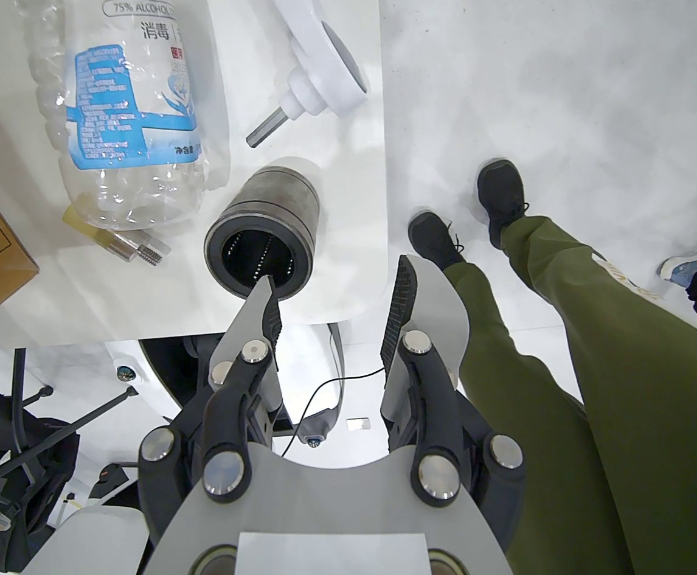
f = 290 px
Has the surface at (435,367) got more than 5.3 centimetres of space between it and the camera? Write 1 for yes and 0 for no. 1
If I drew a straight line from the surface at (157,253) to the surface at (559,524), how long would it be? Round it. 53 centimetres.
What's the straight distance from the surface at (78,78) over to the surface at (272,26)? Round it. 9 centimetres.
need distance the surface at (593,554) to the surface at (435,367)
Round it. 44 centimetres.
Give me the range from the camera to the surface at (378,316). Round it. 109 centimetres.
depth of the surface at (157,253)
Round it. 20 centimetres.
